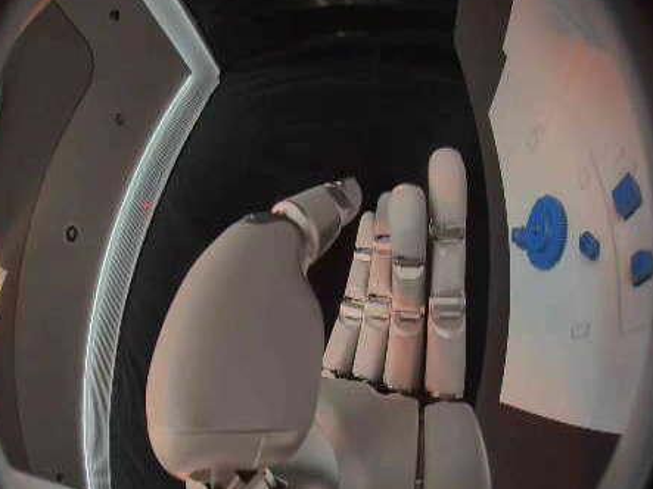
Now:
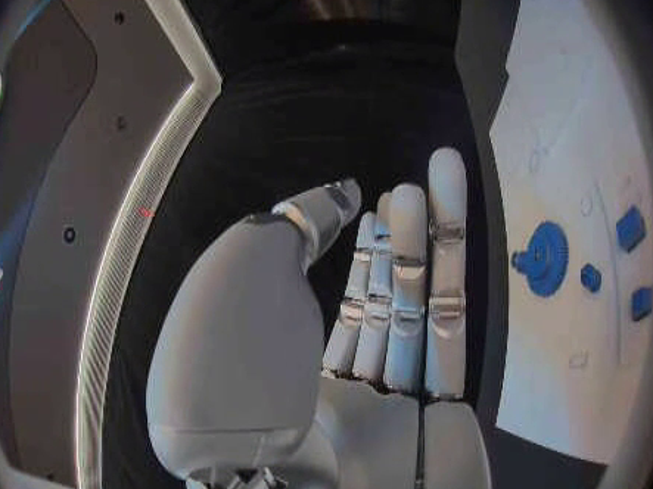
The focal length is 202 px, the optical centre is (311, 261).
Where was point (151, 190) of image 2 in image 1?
[151, 185]
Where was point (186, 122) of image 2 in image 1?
[185, 116]
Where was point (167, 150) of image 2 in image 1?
[166, 145]
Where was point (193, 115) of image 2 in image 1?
[192, 108]
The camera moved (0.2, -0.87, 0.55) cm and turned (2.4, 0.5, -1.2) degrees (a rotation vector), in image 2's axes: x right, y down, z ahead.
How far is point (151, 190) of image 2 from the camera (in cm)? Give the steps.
Match in image 1: (151, 185)
Lens distortion: too large to triangulate
Depth by eye ~ 143.3 cm
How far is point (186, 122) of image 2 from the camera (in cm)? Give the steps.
Match in image 1: (185, 116)
Lens distortion: too large to triangulate
Depth by eye ~ 156.6 cm
